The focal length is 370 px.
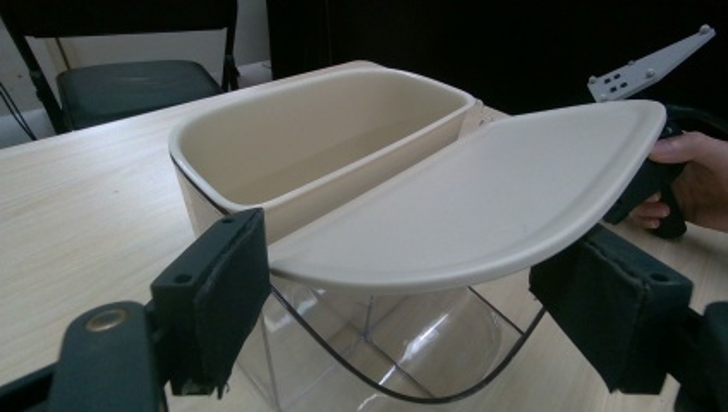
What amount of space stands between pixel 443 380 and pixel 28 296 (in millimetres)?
269

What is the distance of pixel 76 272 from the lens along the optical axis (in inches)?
10.13

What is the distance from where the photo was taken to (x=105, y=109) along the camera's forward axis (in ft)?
3.116

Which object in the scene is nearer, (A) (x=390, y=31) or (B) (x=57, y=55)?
(A) (x=390, y=31)

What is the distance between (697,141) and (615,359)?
0.926 ft

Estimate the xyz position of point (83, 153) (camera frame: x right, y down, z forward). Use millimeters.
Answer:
(-279, -52, 366)

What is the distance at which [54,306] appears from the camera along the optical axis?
235 mm

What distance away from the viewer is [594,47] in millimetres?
712

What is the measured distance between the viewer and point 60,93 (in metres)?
1.012

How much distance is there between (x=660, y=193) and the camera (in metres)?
0.318

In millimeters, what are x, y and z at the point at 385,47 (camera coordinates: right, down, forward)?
(64, -478, 1117)

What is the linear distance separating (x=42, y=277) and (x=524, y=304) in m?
0.343

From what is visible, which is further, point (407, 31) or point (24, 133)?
point (24, 133)

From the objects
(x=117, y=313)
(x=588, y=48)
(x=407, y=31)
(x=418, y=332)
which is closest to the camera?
(x=117, y=313)

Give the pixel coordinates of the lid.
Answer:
(479,198)

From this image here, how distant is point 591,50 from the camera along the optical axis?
0.718 m

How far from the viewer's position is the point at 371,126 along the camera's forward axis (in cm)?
24.3

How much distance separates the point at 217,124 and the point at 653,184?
1.052ft
